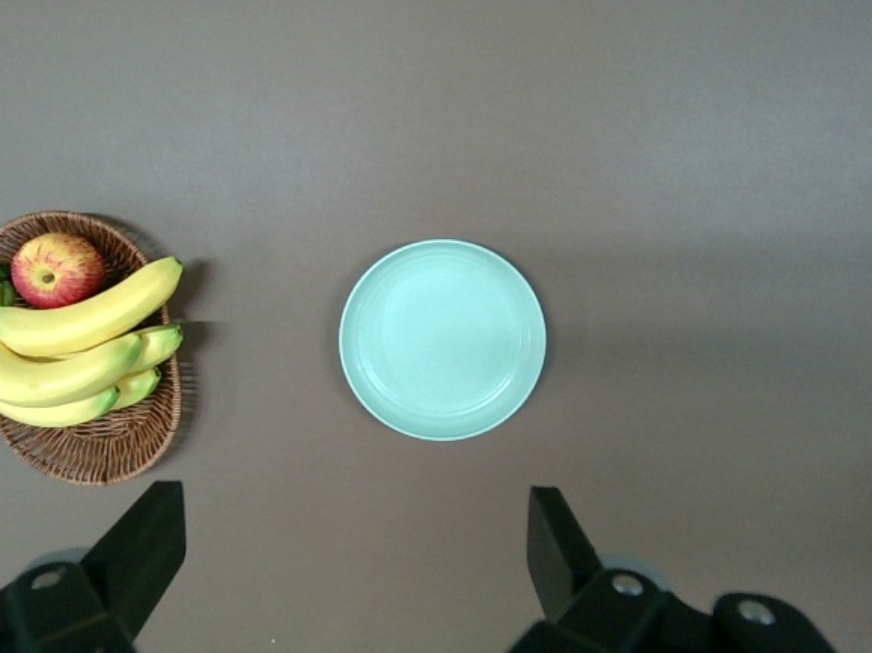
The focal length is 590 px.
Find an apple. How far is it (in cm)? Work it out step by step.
Pixel: (56, 268)
Edge pixels: (45, 233), (69, 303)
Size in pixels = sqrt((69 - 45)^2 + (303 - 233)^2) = 74 px
True size ≈ 6.7 cm
Distance = focal length * true size / size in pixels = 590 * 6.7 / 74 = 53.4 cm
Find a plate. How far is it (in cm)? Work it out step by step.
Pixel: (442, 322)
Edge pixels: (339, 340), (545, 340)
Size in pixels = 545 - 339 = 206 px
True size ≈ 19.9 cm
Distance = focal length * true size / size in pixels = 590 * 19.9 / 206 = 57.0 cm
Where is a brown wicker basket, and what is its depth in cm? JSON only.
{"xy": [107, 450], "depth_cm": 60.9}
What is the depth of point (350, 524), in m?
0.623
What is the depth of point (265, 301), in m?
0.589
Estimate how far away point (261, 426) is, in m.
0.610
